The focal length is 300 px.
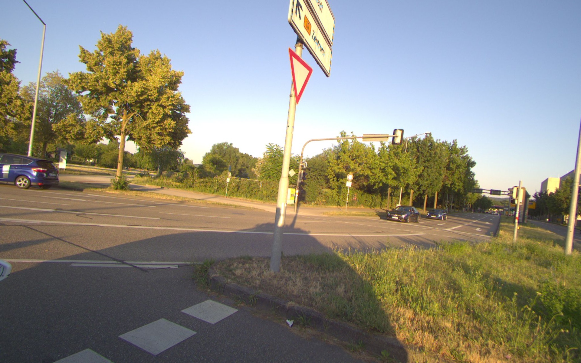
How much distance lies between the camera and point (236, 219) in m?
13.6

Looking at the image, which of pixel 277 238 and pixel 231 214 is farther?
pixel 231 214

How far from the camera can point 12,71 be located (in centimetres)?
2204

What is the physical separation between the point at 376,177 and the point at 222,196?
17.0 m

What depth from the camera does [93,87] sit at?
1852cm

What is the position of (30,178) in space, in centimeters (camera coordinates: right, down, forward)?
(-1291, -54, 1476)

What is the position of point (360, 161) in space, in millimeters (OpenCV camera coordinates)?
(8420, -3314, 36363)

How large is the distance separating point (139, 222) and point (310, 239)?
18.0 ft

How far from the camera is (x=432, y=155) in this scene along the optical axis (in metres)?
39.4

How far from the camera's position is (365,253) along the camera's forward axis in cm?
858

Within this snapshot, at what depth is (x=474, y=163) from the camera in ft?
176

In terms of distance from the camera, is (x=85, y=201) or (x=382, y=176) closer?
(x=85, y=201)

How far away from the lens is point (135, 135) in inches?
753

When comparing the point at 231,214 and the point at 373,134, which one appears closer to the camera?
the point at 231,214

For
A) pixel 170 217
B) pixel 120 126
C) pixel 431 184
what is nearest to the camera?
pixel 170 217

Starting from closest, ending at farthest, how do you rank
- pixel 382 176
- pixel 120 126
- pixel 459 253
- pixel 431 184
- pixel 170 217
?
pixel 459 253
pixel 170 217
pixel 120 126
pixel 382 176
pixel 431 184

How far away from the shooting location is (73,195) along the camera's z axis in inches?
592

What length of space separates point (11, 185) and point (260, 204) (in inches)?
603

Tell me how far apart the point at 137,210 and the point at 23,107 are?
14.8m

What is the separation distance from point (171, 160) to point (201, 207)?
34.2 metres

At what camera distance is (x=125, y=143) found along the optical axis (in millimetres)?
20467

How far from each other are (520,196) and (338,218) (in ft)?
36.5

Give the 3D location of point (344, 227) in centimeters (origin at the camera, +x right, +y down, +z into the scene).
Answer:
(279, 192, 1573)
